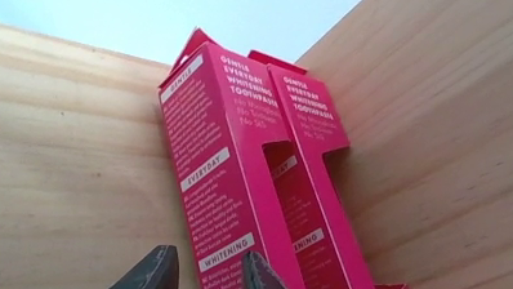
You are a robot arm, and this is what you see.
Forward distance along the gripper's axis, fingertips to the long magenta-red toothpaste carton located at (218,101)? Answer: 54 millimetres
how far left or right do the fingers have to go to be in line with the long magenta-red toothpaste carton located at (218,101) Answer: 2 millimetres right
